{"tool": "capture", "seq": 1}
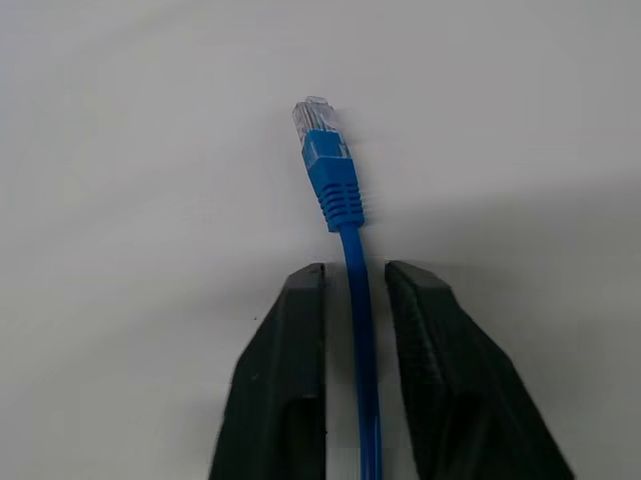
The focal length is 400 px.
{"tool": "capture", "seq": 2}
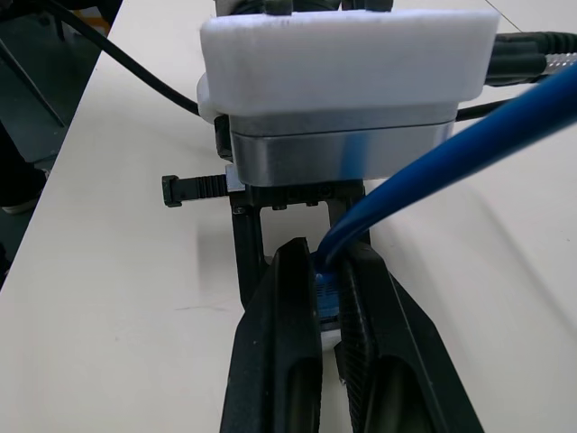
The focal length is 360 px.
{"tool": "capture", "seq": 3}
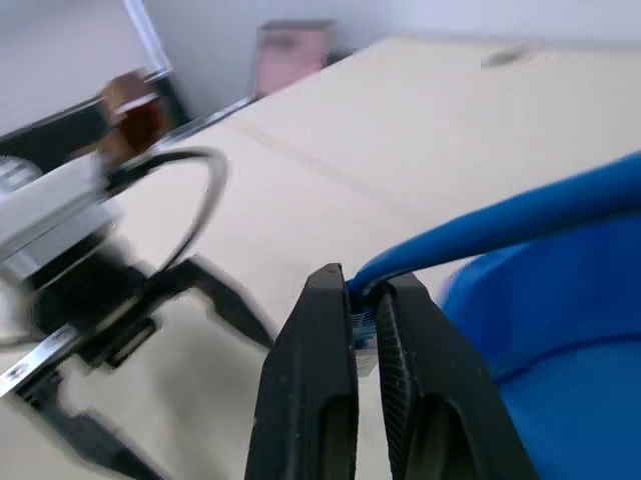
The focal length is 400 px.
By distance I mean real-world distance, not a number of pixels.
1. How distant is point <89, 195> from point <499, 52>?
0.637 meters
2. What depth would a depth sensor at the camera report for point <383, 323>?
0.078 meters
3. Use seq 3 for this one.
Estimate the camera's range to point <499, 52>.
0.592 meters
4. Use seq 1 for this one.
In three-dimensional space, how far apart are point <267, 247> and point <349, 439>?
0.051 meters
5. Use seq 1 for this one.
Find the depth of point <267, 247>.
0.106 meters
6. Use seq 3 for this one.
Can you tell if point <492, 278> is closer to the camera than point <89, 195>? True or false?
false
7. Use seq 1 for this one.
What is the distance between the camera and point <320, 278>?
0.083 meters
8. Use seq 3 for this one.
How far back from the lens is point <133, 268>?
0.197 meters
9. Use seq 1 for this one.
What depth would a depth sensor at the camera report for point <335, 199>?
0.100 meters
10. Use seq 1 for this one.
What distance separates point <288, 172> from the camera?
0.113 meters
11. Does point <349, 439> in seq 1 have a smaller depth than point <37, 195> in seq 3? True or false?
true
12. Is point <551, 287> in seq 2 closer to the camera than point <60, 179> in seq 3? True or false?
false
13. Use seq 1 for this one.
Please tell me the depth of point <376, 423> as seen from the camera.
0.084 meters
